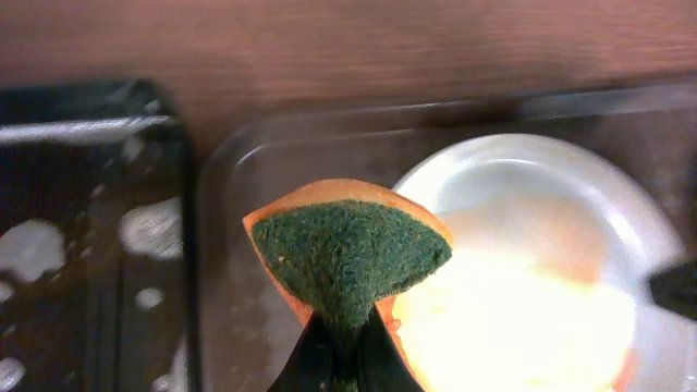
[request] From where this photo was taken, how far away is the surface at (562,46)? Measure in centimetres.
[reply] 25.0 cm
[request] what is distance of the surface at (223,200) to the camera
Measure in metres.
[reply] 0.210 m
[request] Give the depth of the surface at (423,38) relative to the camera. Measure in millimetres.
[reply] 243 mm
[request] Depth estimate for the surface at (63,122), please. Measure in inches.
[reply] 8.0 in
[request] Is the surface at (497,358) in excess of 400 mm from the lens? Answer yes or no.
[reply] no
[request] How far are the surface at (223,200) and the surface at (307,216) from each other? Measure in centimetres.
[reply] 13.8 cm
